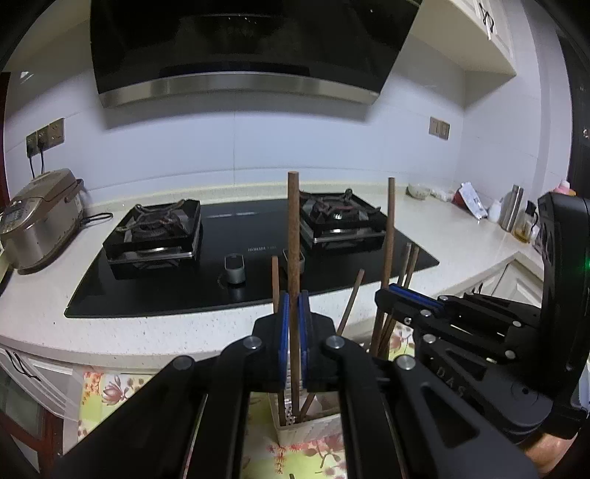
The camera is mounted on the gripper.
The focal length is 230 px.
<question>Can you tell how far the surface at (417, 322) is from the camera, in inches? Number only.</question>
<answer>4.6</answer>
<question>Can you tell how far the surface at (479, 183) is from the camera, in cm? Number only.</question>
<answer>90.6</answer>
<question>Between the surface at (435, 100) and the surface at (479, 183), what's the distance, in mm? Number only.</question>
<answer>508</answer>
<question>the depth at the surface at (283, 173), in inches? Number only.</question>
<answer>31.3</answer>
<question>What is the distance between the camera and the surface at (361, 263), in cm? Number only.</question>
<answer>44.8</answer>
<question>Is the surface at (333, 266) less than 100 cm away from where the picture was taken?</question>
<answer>yes</answer>
